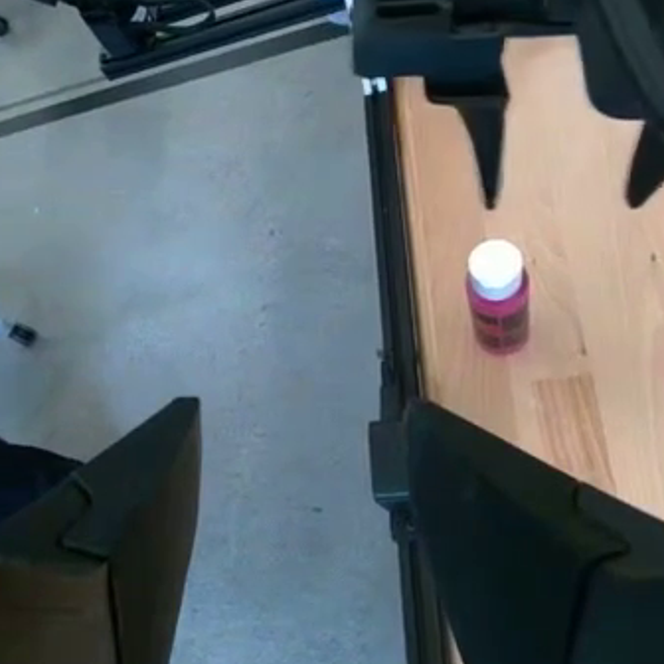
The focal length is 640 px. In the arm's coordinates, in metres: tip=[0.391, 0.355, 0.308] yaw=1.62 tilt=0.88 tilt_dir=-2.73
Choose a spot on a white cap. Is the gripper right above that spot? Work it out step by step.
White cap: pixel (495, 263)
Going straight down, the gripper lands at: (485, 566)
Error right in the picture ≈ 0.035 m
Error up in the picture ≈ 0.141 m
Picture right, in the arm's axes = (cos(yaw), sin(yaw)) = (cos(1.62), sin(1.62)) = (-0.049, 0.999)
Picture up, in the arm's axes = (-sin(yaw), cos(yaw)) = (-0.999, -0.049)
Move = error right × picture right + error up × picture up = 0.035 × (-0.049, 0.999) + 0.141 × (-0.999, -0.049) = (-0.143, 0.028) m
Goal = tip + move = (0.391, 0.355) + (-0.143, 0.028) = (0.248, 0.383) m
Distance to move = √((-0.143)² + 0.028²) = 0.146 m
Lined up (within 0.02 m)? 0.146 ≥ 0.02, so no
